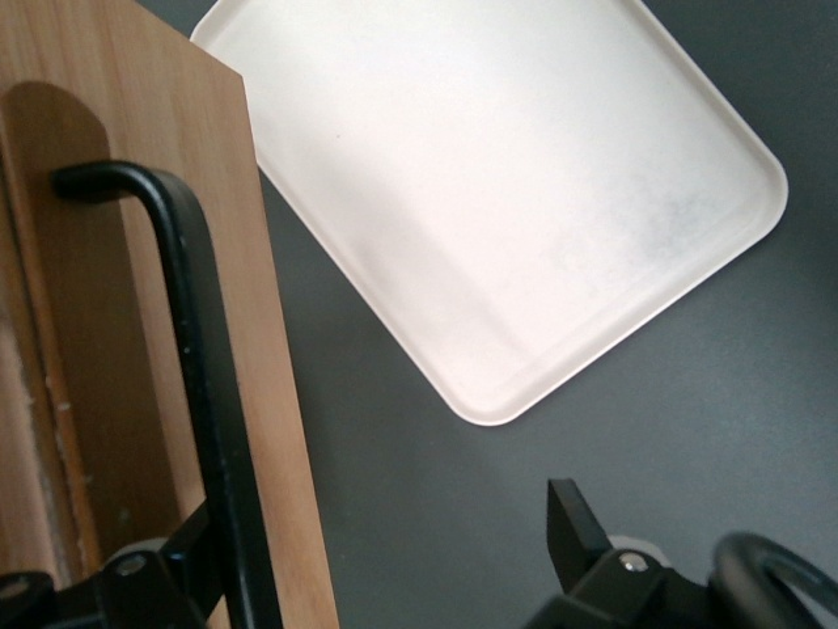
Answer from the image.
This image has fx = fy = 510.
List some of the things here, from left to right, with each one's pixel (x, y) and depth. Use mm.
wooden cabinet: [97, 452], 127 mm
white plastic tray: [515, 189], 359 mm

